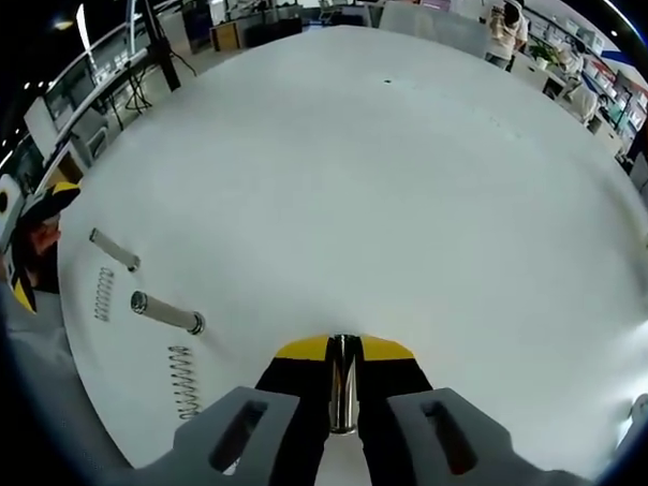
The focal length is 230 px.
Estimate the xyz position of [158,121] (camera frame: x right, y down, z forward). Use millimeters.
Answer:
(-325, -230, 305)

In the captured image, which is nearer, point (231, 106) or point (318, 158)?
point (318, 158)

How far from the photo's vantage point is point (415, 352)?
0.386ft

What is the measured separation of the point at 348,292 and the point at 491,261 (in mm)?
114

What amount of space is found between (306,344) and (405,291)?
0.241ft

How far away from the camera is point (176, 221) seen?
178mm

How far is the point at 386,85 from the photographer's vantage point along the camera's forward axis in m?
0.28

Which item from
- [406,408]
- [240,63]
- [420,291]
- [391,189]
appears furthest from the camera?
[240,63]

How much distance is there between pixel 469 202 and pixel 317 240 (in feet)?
0.44

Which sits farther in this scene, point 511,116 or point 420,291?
point 511,116

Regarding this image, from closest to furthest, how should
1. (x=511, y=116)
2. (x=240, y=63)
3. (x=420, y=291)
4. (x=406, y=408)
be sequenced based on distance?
(x=406, y=408) → (x=420, y=291) → (x=511, y=116) → (x=240, y=63)

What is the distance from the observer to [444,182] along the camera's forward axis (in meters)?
0.18

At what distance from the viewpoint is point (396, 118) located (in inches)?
8.98

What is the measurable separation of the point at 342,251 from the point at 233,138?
189 millimetres

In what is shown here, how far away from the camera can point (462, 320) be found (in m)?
0.12

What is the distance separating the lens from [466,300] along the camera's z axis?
0.13 meters

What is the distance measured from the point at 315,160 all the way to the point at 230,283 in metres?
0.13

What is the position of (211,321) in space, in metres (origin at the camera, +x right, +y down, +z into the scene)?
(-0.077, 0.053, 0.135)

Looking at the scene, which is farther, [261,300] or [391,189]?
[391,189]

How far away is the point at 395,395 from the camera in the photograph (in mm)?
59

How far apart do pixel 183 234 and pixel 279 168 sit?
0.10 meters

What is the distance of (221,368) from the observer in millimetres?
120

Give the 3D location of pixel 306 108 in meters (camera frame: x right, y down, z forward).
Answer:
(-0.024, -0.166, 0.247)
